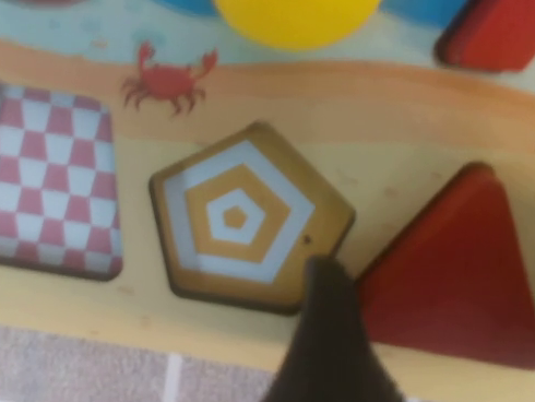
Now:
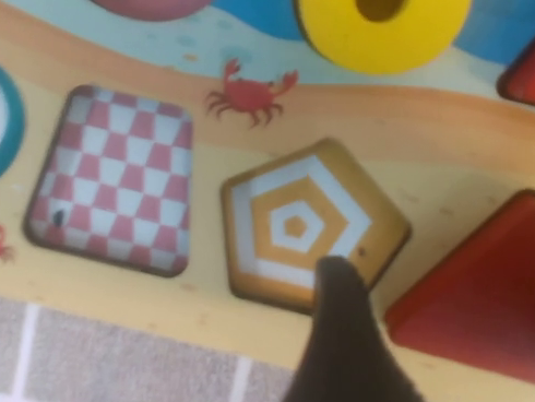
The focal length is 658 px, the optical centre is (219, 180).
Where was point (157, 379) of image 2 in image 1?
[88, 362]
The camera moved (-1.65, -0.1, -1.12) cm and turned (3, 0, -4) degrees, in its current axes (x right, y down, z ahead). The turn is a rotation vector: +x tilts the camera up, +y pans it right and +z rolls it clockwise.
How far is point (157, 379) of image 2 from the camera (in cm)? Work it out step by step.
In image 1: (88, 362)
Lens distortion: small
With the camera's turn undone = (88, 362) rotated by (-3, 0, 4) degrees = (72, 390)
Disparity in x = 72 - 157 = -85 px
Pixels from centre = 72 - 219 = -147 px
Depth = (focal length * move right - pixels from centre * move ahead) / disparity = (658 * (-1.65) - (-147) * (-1.12)) / (-85) = (-1085.7 - 164.64) / (-85) = -1250.34 / (-85) = 14.7 cm
